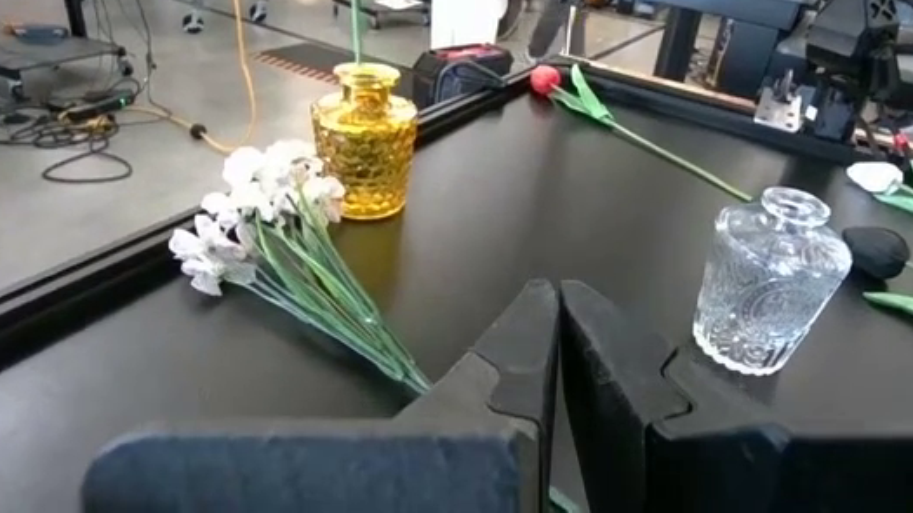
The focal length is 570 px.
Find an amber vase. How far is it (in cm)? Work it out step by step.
Position in the image: (364, 139)
Endpoints: (364, 63), (364, 219)
Span in pixels = 219 − 63 = 156 px
Physical span ≈ 10.9 cm
Depth = focal length × physical span ÷ span in pixels = 570 × 10.9 ÷ 156 = 39.8 cm
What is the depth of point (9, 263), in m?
1.57
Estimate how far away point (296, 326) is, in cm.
30.5
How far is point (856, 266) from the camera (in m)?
0.43
